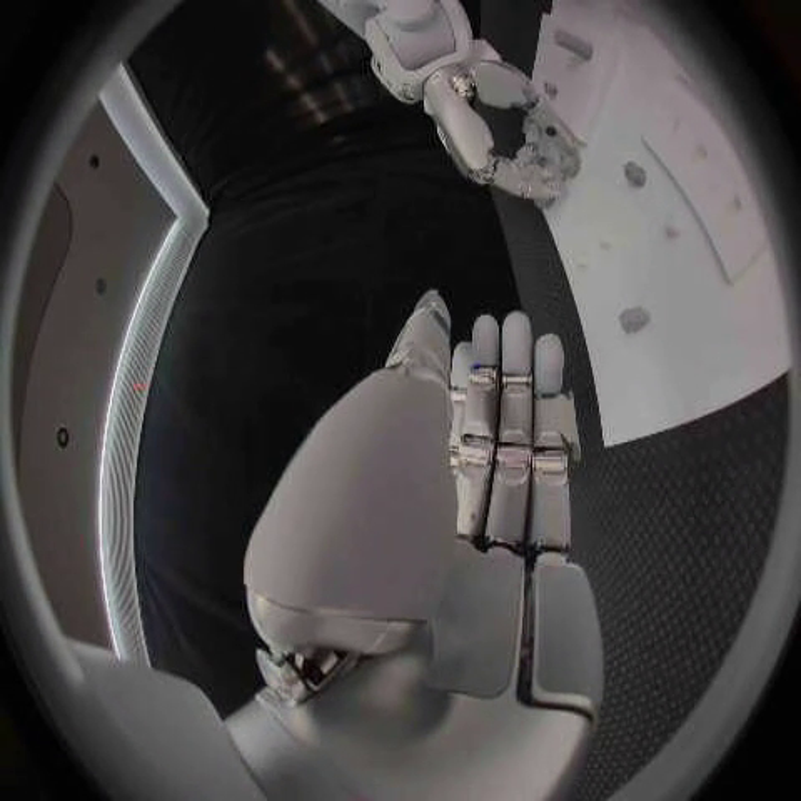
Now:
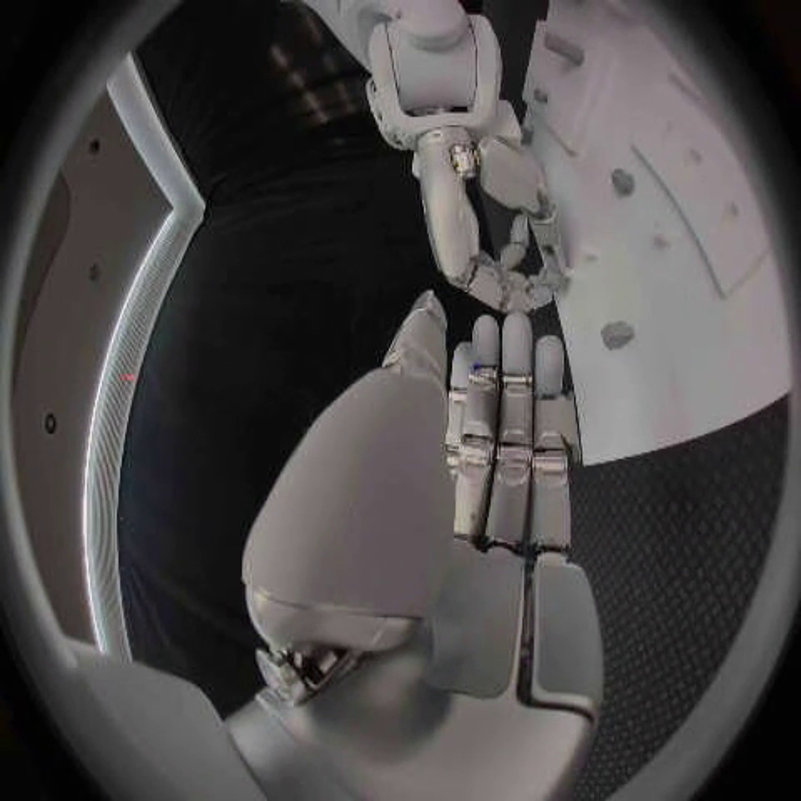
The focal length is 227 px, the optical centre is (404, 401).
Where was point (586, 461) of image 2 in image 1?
[606, 442]
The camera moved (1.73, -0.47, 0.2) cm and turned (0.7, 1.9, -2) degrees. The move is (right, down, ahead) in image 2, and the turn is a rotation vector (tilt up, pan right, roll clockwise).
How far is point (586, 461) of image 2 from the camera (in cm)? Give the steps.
Match in image 1: (606, 442)
Lens distortion: too large to triangulate
Depth ≈ 16.9 cm
